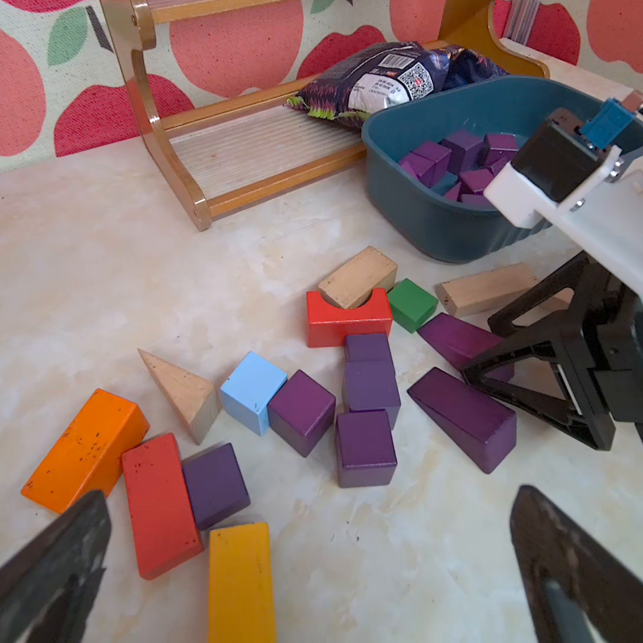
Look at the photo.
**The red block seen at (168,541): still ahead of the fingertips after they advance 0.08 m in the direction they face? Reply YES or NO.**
NO

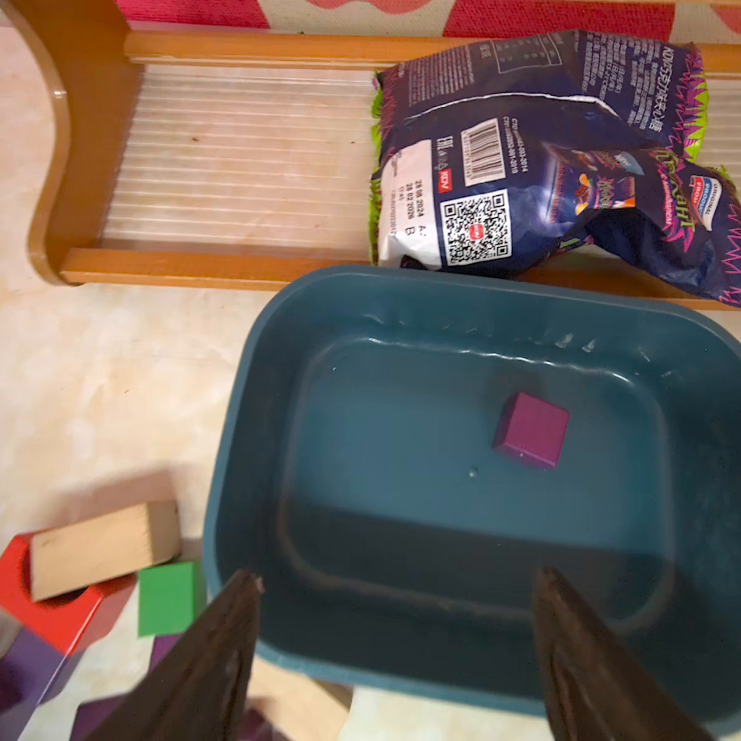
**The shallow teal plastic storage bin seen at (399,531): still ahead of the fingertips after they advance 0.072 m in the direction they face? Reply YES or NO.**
YES

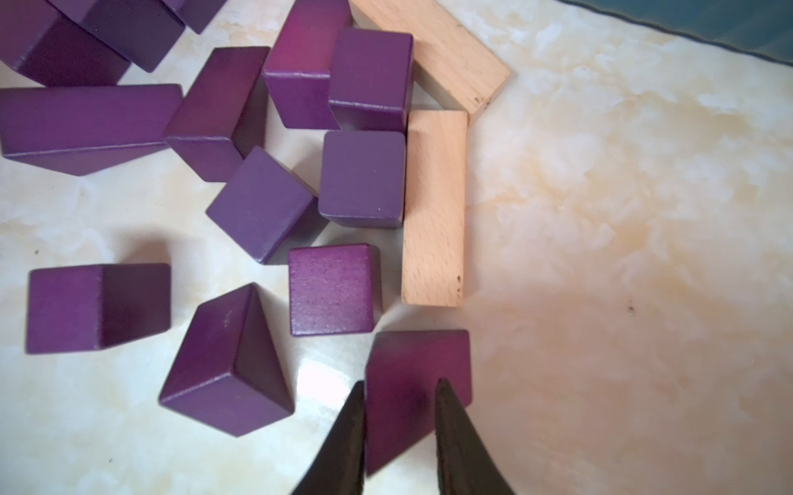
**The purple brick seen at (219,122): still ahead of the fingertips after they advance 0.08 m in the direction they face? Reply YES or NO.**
NO

